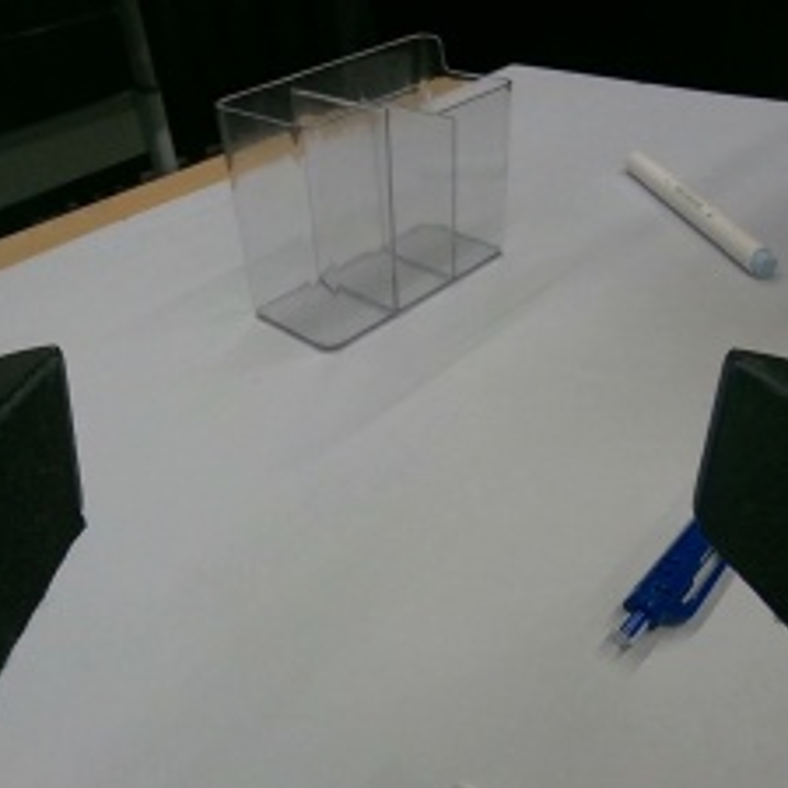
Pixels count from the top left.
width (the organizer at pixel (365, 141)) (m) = 0.125
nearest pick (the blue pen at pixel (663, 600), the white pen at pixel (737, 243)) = blue pen
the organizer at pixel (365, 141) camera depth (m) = 0.300
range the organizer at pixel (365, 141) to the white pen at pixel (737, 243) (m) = 0.192
